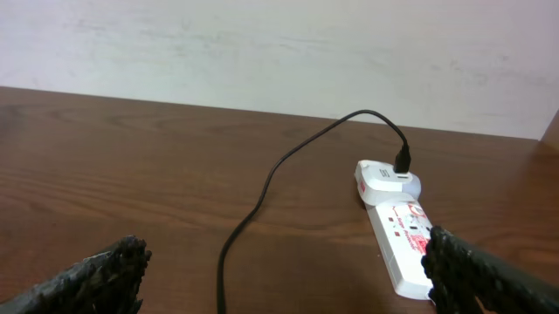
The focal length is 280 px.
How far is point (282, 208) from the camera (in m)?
0.36
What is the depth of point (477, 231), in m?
0.35
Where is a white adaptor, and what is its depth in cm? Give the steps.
Pixel: (389, 188)
Edges: (380, 162), (427, 292)
Apparent size = √((427 - 380)² + (292 - 162)²) = 138 px
Actual size ≈ 15.2 cm
Distance from the camera = focal length × actual size / apparent size = 280 × 15.2 / 138 = 30.8 cm
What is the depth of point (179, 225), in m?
0.32
